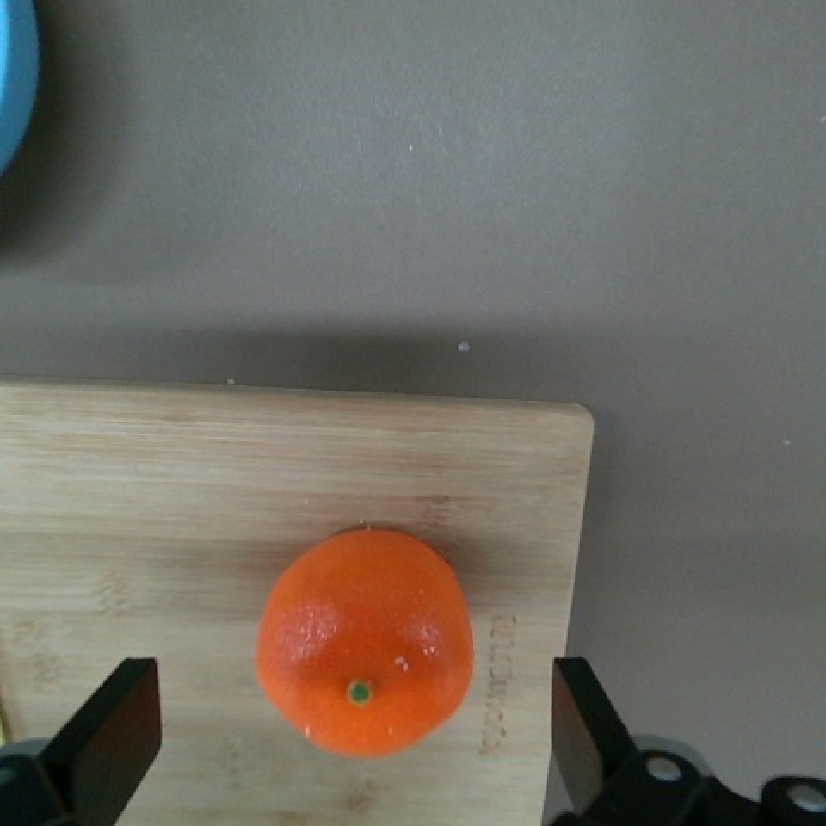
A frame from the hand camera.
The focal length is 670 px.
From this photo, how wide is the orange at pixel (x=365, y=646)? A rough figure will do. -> 0.07m.
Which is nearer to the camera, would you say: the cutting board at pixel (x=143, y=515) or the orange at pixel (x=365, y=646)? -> The orange.
